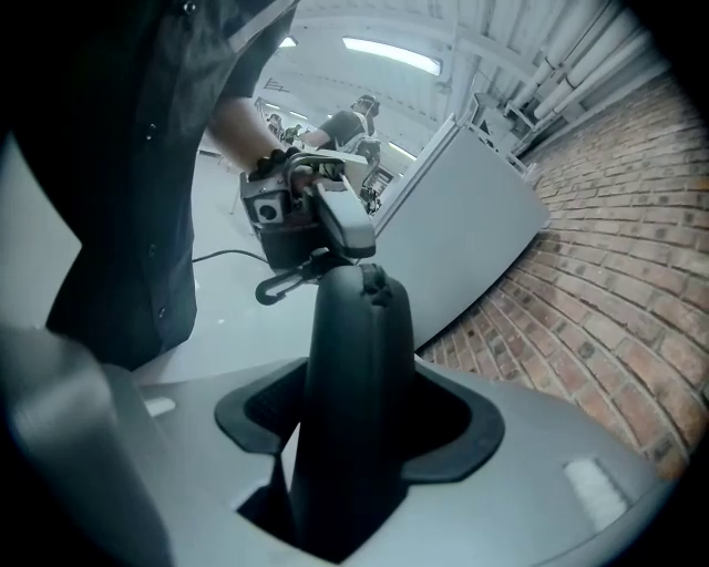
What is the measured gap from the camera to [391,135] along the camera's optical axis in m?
3.228

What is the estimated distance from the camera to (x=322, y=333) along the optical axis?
88 mm

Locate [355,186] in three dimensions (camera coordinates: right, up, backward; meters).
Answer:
(-0.005, 0.112, -0.188)

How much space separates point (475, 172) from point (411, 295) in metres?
0.553

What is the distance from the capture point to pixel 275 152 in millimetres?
161

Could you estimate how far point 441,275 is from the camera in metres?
0.636

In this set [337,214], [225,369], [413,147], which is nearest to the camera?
[337,214]

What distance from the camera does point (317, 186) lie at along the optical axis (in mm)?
136

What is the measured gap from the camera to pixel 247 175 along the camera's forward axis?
153mm

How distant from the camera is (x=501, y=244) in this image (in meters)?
0.524

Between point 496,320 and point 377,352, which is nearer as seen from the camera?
point 377,352

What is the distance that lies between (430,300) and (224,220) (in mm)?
2145

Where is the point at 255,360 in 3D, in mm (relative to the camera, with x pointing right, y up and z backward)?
(-185, -147, -253)

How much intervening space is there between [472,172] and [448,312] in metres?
0.574

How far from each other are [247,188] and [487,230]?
72.4cm

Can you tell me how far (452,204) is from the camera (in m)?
0.547

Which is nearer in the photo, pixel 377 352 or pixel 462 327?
pixel 377 352

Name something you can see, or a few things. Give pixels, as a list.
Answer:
- black glasses case [349,399]
